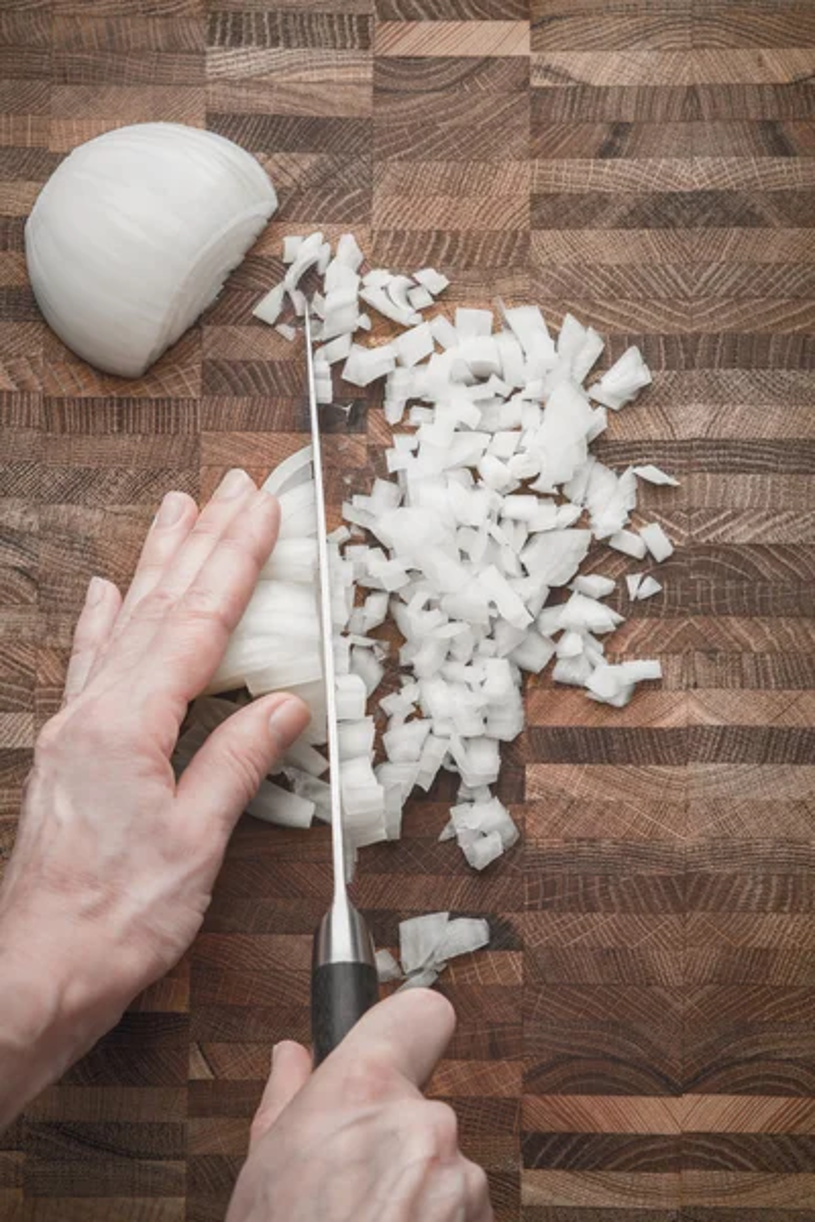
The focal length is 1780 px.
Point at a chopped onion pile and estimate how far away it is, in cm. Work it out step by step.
Pixel: (443, 550)
Edge pixels: (406, 966), (479, 312)
Apparent size = √((479 − 406)² + (966 − 312)²) = 658 px
Real size ≈ 23.3 cm
Depth = focal length × real size ÷ apparent size = 1780 × 23.3 ÷ 658 = 63.0 cm
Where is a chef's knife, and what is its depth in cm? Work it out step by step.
Pixel: (343, 917)
Edge pixels: (306, 306), (324, 1058)
Apparent size = √((324 − 306)² + (1058 − 306)²) = 752 px
Real size ≈ 22.3 cm
Depth = focal length × real size ÷ apparent size = 1780 × 22.3 ÷ 752 = 52.8 cm
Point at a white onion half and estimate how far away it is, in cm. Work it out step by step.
Pixel: (141, 239)
Edge pixels: (58, 335), (227, 141)
Apparent size = √((227 − 58)² + (335 − 141)²) = 257 px
Real size ≈ 8.9 cm
Depth = focal length × real size ÷ apparent size = 1780 × 8.9 ÷ 257 = 61.6 cm
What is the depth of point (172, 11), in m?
0.632
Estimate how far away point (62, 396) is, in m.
0.634
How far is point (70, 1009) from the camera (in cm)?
57.1
